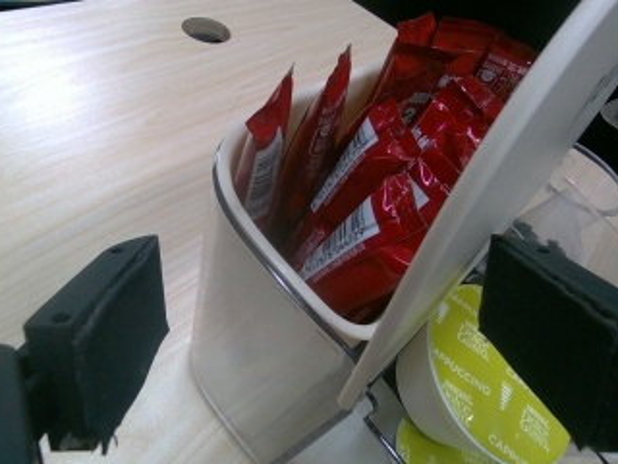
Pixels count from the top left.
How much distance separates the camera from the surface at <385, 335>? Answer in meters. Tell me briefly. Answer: The range from the camera to the surface at <385, 335> is 0.073 m.
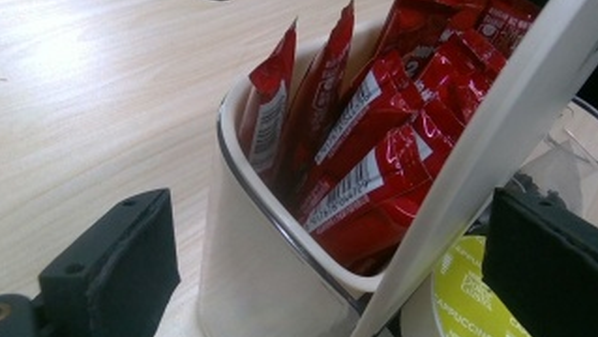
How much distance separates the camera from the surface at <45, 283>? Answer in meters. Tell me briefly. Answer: The range from the camera to the surface at <45, 283> is 0.061 m.
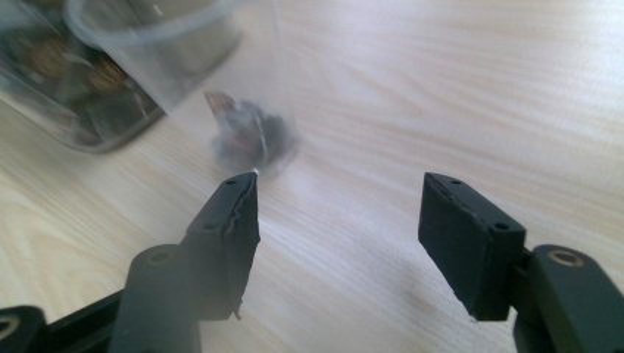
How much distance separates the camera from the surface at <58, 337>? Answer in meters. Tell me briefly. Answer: The range from the camera to the surface at <58, 337> is 0.052 m.
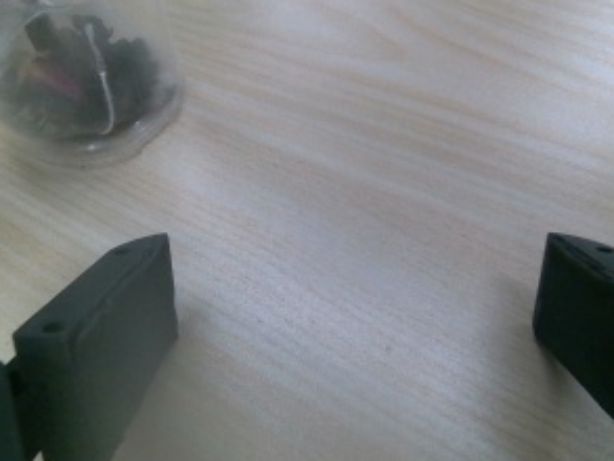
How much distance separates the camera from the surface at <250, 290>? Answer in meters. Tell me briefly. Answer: The range from the camera to the surface at <250, 290> is 0.112 m.
